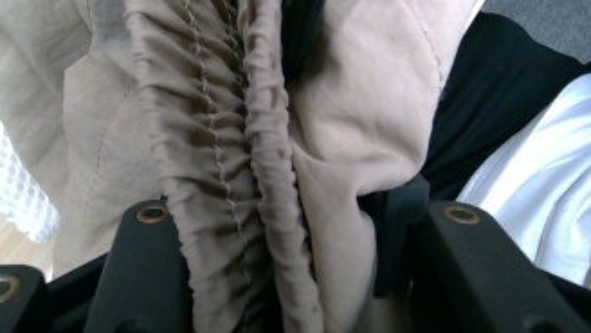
Comparing the beige garment at (240, 162) and the spot at pixel (590, 159), the smaller distance from the camera belongs to the beige garment at (240, 162).
The estimated depth of the spot at pixel (254, 180) from the camera is 7.5 centimetres.
The spot at pixel (399, 119) sits 7.5 centimetres from the camera.
In this image, the depth of the spot at pixel (483, 31) is roughly 33.2 centimetres.
Looking at the spot at pixel (346, 324) and the spot at pixel (573, 11), the one further back is the spot at pixel (573, 11).
